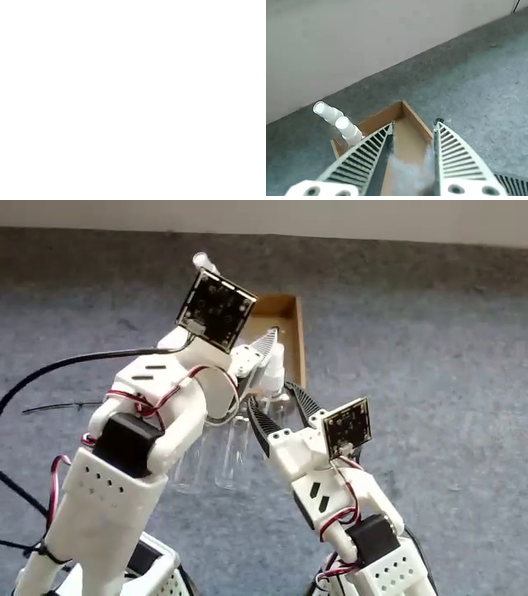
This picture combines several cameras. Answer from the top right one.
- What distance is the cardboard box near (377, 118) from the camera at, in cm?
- Roughly 37 centimeters.
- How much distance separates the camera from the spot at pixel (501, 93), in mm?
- Roughly 399 millimeters.
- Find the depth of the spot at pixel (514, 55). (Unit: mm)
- Roughly 468 millimeters.
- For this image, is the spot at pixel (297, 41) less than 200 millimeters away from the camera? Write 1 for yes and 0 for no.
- 0
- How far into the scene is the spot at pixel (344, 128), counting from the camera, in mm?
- Roughly 235 millimeters.
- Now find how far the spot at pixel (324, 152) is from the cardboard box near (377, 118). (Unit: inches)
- Roughly 5 inches.
